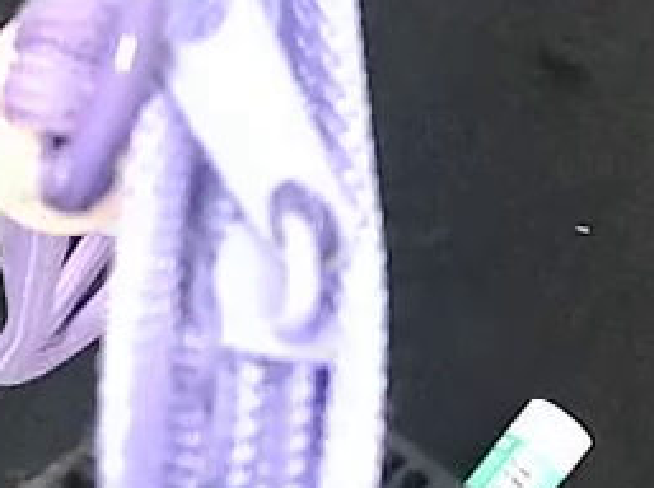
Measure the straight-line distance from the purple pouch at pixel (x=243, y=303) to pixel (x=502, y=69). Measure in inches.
9.9
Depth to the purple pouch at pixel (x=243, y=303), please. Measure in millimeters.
98
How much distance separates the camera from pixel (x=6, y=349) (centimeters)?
29.8
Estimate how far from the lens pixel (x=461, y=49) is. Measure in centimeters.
33.5
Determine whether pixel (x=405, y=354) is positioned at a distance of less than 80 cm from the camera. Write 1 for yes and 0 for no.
1
